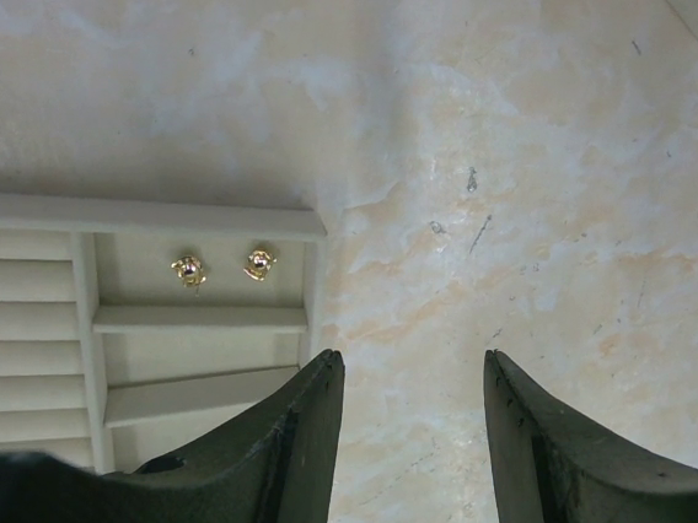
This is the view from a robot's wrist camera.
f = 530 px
**By how much, and which way, is the tiny gold stud at pixel (259, 260) off to the side of the gripper? No need to be exact.**
Left by 61 mm.

